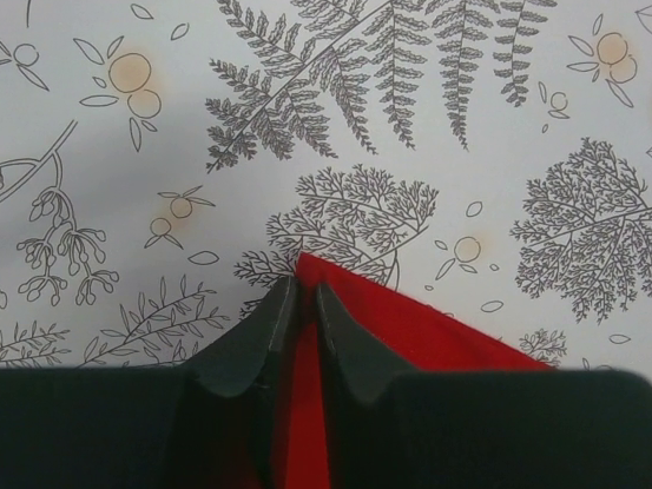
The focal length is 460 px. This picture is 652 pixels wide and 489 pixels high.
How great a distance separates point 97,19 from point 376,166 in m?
0.096

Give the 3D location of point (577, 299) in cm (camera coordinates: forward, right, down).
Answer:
(16.7, 8.9, 2.0)

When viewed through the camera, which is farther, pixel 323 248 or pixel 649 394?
pixel 323 248

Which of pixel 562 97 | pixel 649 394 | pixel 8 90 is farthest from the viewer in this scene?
pixel 562 97

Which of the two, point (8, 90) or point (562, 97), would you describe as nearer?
point (8, 90)

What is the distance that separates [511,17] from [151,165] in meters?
0.123

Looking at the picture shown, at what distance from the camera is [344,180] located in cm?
14.9

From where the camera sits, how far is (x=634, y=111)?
15.8 centimetres

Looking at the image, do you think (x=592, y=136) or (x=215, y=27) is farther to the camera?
(x=592, y=136)

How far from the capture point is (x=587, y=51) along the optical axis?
0.152 meters

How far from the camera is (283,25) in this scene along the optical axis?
13.9 cm

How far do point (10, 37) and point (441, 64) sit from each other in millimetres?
131

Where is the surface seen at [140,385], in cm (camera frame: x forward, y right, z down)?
(3.2, -1.3, 1.0)

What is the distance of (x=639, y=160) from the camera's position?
161 mm

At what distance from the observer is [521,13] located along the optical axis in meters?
0.148

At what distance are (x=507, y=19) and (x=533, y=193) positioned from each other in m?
0.057

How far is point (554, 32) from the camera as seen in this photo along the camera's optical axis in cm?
15.0

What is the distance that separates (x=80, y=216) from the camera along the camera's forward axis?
0.140 meters

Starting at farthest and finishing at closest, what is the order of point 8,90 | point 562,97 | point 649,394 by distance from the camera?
point 562,97, point 8,90, point 649,394

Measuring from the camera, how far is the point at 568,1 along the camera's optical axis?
14.9 centimetres

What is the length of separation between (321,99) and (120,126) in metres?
0.062

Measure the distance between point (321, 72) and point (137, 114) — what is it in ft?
0.191

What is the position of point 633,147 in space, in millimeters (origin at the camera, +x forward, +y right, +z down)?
(160, 105, -33)
